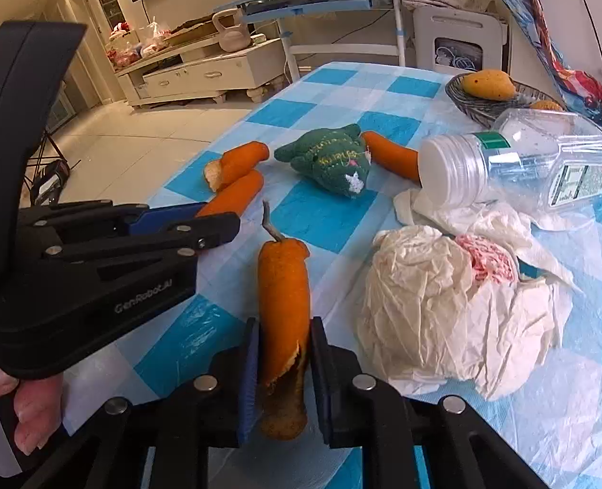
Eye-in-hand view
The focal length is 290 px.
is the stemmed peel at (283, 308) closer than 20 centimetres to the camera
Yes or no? yes
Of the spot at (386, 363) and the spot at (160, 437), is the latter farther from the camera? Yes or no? no
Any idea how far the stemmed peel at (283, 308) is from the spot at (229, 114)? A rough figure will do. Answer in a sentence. The distance separating the stemmed peel at (283, 308) and the spot at (229, 114) is roughly 154 centimetres.
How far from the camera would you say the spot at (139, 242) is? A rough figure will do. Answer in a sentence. From the look of it, the spot at (139, 242) is 10 centimetres from the camera.
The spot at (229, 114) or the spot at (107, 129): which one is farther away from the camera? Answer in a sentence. Ranking the spot at (229, 114) and the spot at (107, 129) by depth, the farther comes out as the spot at (107, 129).
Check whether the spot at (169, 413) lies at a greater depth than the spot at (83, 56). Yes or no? no
